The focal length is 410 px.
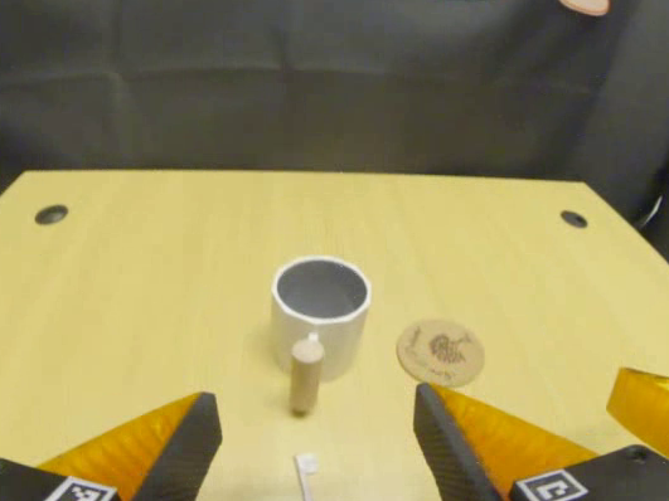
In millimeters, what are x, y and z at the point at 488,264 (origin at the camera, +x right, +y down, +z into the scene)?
(217, 27, 536)

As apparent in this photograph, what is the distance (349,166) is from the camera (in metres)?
0.777

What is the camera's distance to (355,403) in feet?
1.133

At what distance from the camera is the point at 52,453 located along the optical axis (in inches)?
9.36

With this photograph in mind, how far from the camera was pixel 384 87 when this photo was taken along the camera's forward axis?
2.199 feet

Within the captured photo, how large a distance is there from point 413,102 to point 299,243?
393 millimetres

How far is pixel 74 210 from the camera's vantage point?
1.777 ft

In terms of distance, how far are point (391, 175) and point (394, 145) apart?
0.070 m

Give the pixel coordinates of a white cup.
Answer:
(320, 311)

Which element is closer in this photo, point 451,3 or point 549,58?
point 451,3

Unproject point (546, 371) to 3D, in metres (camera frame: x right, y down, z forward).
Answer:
(0.234, 0.158, 0.382)

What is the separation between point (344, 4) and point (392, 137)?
303 mm

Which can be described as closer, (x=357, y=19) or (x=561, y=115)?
(x=357, y=19)

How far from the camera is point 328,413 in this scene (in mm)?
334

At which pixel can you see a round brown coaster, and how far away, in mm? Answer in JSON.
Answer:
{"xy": [440, 351], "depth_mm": 397}

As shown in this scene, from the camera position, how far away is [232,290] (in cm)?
45.4

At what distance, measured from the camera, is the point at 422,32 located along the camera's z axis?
0.599 m

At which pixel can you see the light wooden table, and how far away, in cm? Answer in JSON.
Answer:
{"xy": [102, 305], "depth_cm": 39.8}

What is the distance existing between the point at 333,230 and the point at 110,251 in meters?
0.316
